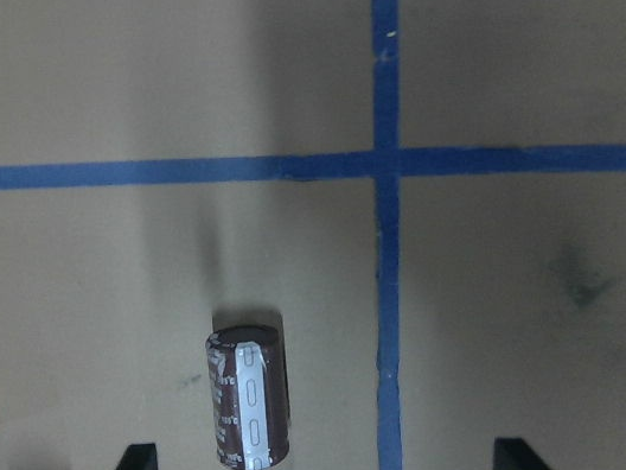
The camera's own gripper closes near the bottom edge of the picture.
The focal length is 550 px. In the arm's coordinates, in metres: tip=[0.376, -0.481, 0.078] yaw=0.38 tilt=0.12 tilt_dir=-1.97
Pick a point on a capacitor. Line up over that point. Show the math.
Capacitor: at (248, 398)
Spot straight below the gripper: (321, 358)
Offset right in the picture ≈ -0.027 m
Offset up in the picture ≈ -0.004 m
Picture right, in the arm's axes = (cos(yaw), sin(yaw)) = (cos(0.38), sin(0.38)) = (0.929, 0.371)
Picture up, in the arm's axes = (-sin(yaw), cos(yaw)) = (-0.371, 0.929)
Move = offset right × picture right + offset up × picture up = -0.027 × (0.929, 0.371) + (-0.004) × (-0.371, 0.929) = (-0.024, -0.014) m
Goal = tip + move = (0.376, -0.481) + (-0.024, -0.014) = (0.352, -0.495) m
Distance to move = √((-0.024)² + (-0.014)²) = 0.028 m
Lined up before the move (within 0.02 m)? 0.028 ≥ 0.02, so no
